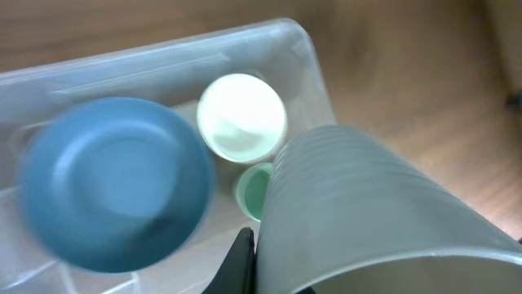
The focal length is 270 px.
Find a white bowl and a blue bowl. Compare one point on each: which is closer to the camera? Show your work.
White bowl: at (241, 113), depth ≈ 40.9 cm
Blue bowl: at (118, 175), depth ≈ 34.8 cm
Comparison: 34.8 < 40.9
Answer: blue bowl
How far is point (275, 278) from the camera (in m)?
0.06
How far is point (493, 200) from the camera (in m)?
0.63
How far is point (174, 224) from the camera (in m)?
0.35
